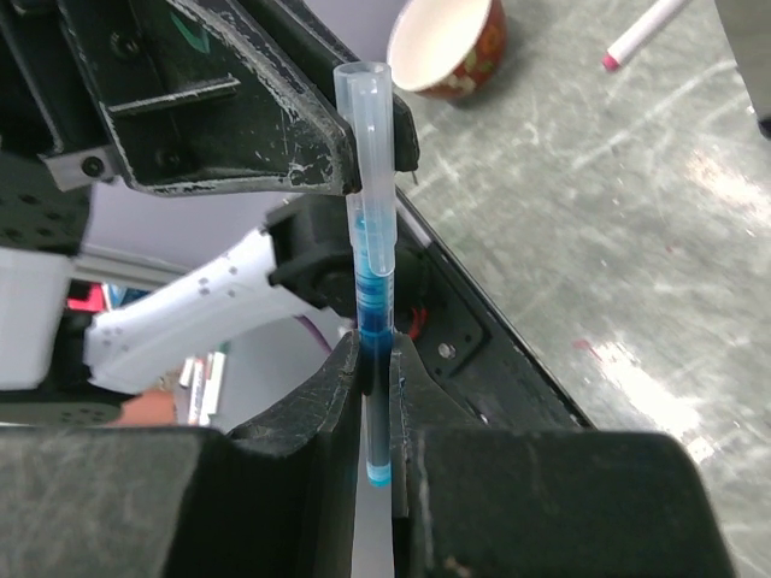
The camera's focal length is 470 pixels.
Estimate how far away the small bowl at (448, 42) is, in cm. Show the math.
Physical size ≈ 11.1 cm
Edges: (388, 49), (504, 49)
Size in the image = 504 − 388 = 116 px
Depth = focal length × physical size / size in the image = 470 × 11.1 / 116 = 45.0 cm
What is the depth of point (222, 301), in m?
0.363
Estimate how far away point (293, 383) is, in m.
0.565
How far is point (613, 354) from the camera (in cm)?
31.2
